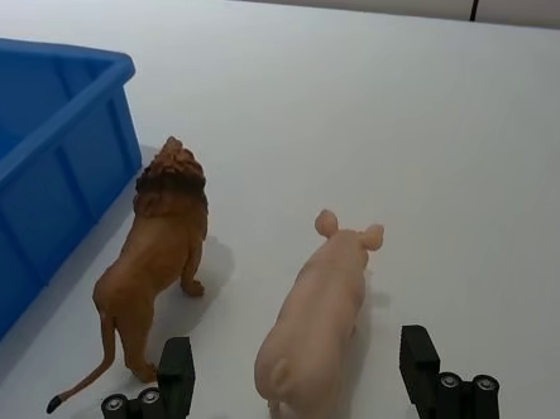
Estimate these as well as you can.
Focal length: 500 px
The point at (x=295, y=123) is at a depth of 35.6 centimeters.
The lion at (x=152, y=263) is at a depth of 20.2 centimeters.
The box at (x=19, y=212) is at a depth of 22.4 centimeters.
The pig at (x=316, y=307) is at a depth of 18.5 centimeters.
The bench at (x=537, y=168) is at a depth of 30.7 centimeters.
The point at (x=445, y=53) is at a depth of 41.9 centimeters.
